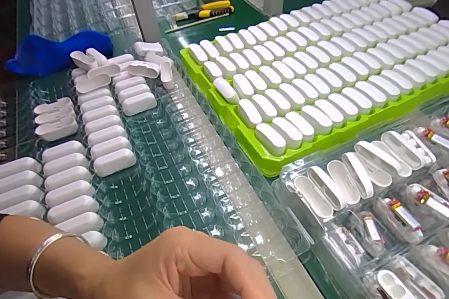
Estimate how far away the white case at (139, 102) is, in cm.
55.6
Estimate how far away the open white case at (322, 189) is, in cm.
36.7
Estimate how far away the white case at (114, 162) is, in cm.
46.7
